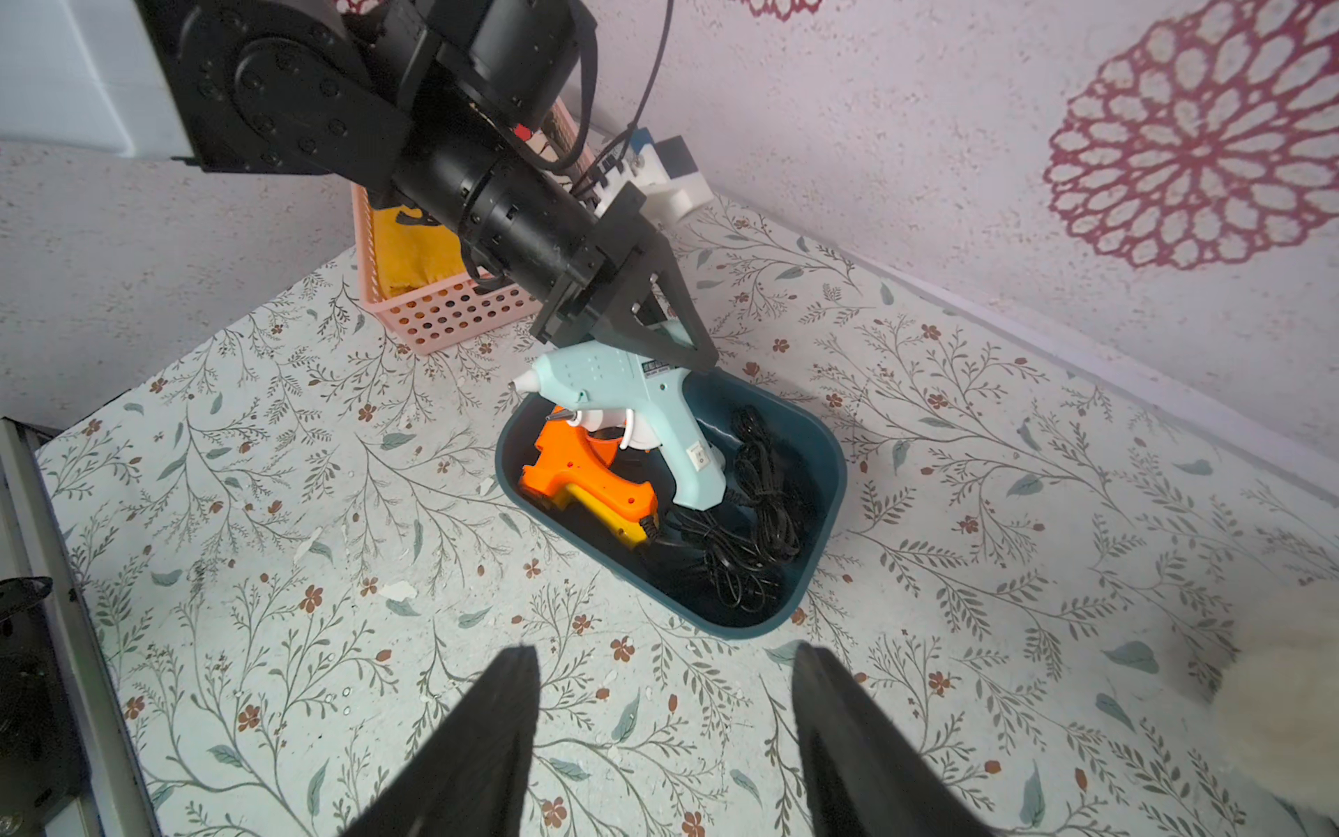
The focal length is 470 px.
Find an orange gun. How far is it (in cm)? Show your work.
Pixel: (569, 475)
Opposite edges: (535, 446), (657, 511)
Size in the image = √((657 - 535)² + (511 - 446)²) = 138 px
Real size ≈ 10.8 cm
Depth = focal length × real size / size in the image = 470 × 10.8 / 138 = 36.8 cm
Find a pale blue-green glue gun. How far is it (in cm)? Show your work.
Pixel: (616, 388)
Opposite edges: (558, 348), (722, 465)
Size in the image = √((722 - 558)² + (465 - 348)²) = 201 px
Real size ≈ 12.1 cm
Depth = focal length × real size / size in the image = 470 × 12.1 / 201 = 28.3 cm
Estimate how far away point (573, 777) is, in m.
0.308
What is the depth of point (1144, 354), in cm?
42.0
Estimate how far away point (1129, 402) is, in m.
0.411
